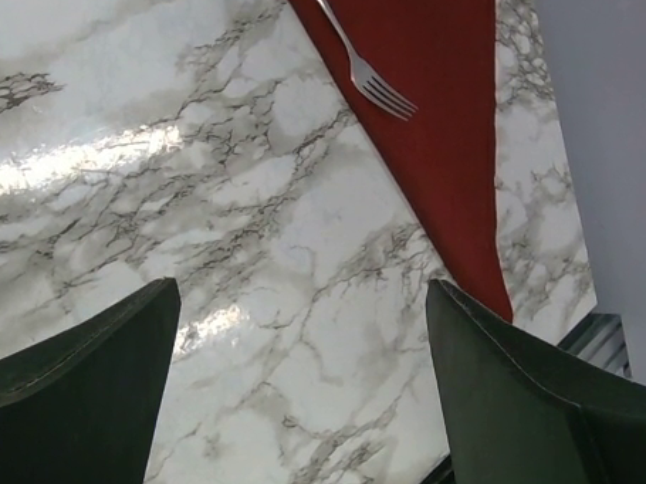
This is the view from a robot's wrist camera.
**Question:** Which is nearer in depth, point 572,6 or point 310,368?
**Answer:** I'd say point 310,368.

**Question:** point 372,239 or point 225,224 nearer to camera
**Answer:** Point 225,224 is nearer.

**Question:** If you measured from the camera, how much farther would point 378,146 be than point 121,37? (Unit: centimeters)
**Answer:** Point 378,146 is 13.5 centimetres farther back.

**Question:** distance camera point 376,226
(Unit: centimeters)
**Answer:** Depth: 45.9 centimetres.

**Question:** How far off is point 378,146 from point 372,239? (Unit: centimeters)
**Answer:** Somewhere around 7.7 centimetres.

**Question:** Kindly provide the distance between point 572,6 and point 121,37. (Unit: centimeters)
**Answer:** Looks like 53.9 centimetres.

